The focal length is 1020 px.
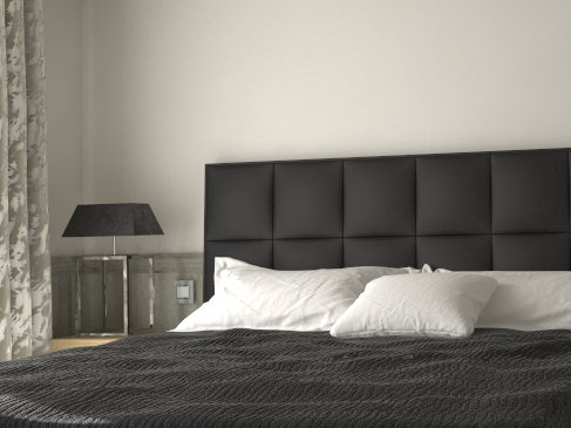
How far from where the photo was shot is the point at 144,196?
6.02m

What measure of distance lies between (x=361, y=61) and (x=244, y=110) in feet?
2.39

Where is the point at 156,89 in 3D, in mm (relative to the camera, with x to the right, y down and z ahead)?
(-714, -706, 5995)

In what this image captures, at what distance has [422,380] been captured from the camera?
2968mm

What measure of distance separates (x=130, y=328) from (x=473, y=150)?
2092 millimetres

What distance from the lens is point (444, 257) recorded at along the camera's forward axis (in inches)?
202

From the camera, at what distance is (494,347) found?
11.8 feet

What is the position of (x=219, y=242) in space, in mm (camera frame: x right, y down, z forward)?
(-343, 150, 5679)

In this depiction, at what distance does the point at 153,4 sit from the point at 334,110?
1.27 meters

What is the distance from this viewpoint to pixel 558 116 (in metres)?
5.06

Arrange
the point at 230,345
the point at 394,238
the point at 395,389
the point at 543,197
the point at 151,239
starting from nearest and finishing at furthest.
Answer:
the point at 395,389 < the point at 230,345 < the point at 543,197 < the point at 394,238 < the point at 151,239

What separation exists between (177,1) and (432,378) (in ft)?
11.5

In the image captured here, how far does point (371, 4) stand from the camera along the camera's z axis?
5476 millimetres

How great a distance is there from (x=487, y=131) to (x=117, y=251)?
225 centimetres

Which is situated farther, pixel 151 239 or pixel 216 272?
pixel 151 239

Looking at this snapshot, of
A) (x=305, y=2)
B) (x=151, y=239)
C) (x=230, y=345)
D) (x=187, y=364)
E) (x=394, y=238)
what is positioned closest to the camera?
(x=187, y=364)

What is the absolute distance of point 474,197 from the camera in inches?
201

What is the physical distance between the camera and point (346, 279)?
4.96m

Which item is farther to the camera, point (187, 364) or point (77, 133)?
point (77, 133)

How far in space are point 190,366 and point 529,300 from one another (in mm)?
1625

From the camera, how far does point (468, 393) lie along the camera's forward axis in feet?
9.04

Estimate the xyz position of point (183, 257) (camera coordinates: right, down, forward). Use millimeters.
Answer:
(-552, 239, 5887)

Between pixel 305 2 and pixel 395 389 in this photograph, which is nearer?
pixel 395 389
